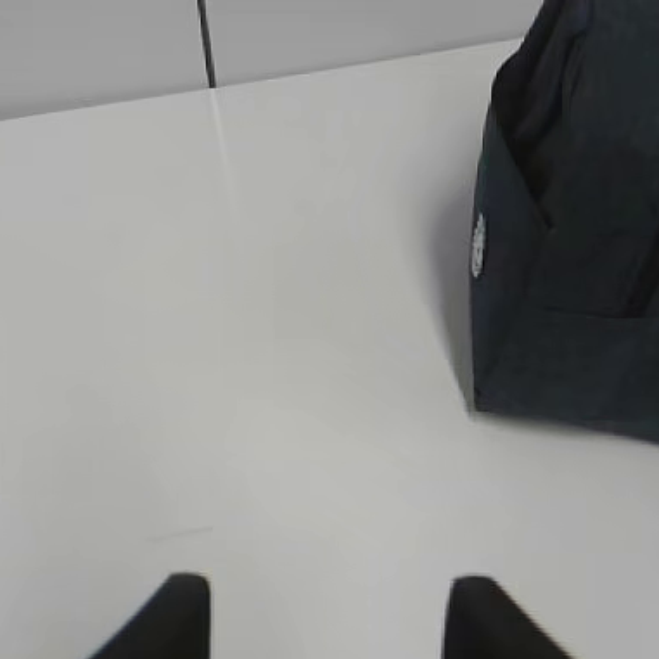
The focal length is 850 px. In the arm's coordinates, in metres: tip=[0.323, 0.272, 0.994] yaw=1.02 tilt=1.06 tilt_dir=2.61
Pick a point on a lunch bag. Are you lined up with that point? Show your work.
Lunch bag: pixel (647, 227)
Where the gripper would land if lowered straight down: below the image
Offset right in the image ≈ 0.135 m
Offset up in the image ≈ 0.233 m
Image right, in the arm's axes = (cos(yaw), sin(yaw)) = (cos(1.02), sin(1.02)) = (0.523, 0.852)
Image up, in the arm's axes = (-sin(yaw), cos(yaw)) = (-0.852, 0.523)
Move = offset right × image right + offset up × image up = 0.135 × (0.523, 0.852) + 0.233 × (-0.852, 0.523) = (-0.128, 0.237) m
New position = tip + move = (0.323, 0.272) + (-0.128, 0.237) = (0.195, 0.509) m
Length of the move = √((-0.128)² + 0.237²) = 0.269 m
Lined up (within 0.02 m)? 0.269 ≥ 0.02, so no
